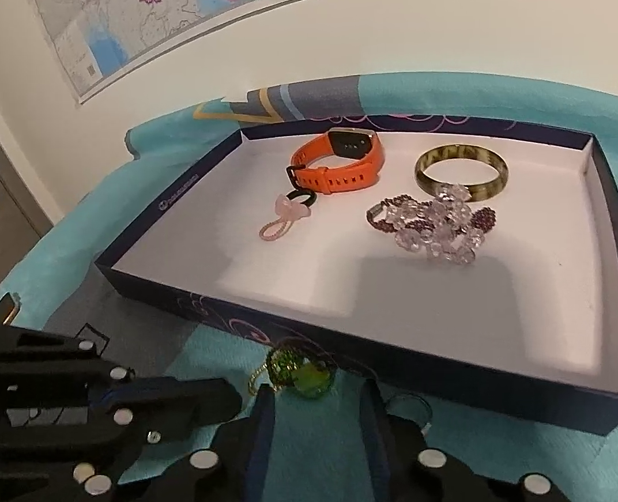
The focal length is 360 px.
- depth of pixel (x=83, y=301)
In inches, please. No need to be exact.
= 10
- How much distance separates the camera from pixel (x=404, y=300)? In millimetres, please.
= 154
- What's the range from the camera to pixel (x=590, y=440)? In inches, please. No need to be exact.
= 3
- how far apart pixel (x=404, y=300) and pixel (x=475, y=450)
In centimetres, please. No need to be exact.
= 7
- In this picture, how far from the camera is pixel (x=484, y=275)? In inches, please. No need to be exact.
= 6
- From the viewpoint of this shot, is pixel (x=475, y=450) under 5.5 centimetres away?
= No
